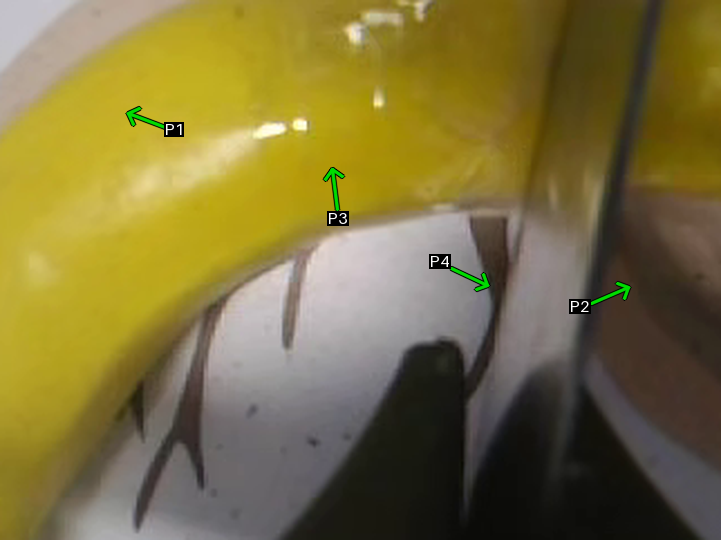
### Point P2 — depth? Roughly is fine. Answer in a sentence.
Relative to the camera, point P2 sits at a depth of 6 in.

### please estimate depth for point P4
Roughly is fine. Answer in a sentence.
From the viewpoint of this photo, point P4 is 6 in away.

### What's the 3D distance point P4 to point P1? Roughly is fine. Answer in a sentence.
The direct distance between point P4 and point P1 works out to 2 in.

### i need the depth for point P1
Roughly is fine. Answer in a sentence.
In camera coordinates, point P1 has a depth of 5 in.

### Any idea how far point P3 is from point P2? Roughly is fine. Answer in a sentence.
Point P3 and point P2 are 2 in apart.

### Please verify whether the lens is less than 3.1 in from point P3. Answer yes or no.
No.

